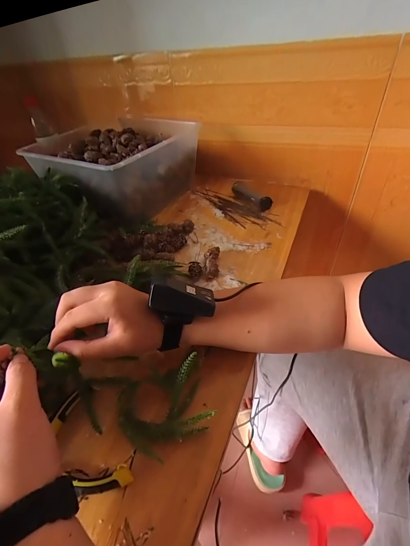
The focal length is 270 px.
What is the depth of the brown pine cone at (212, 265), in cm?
46.4
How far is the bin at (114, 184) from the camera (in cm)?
66.8
